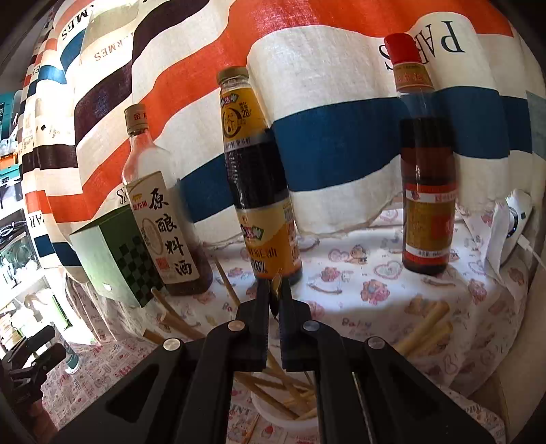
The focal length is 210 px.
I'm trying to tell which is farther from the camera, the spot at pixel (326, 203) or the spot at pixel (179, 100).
spot at pixel (179, 100)
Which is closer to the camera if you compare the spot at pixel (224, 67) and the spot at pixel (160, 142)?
spot at pixel (224, 67)
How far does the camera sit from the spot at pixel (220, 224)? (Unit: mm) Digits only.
280
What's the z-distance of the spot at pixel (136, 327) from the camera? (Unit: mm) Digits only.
313
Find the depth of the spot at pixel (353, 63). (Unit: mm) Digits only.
129
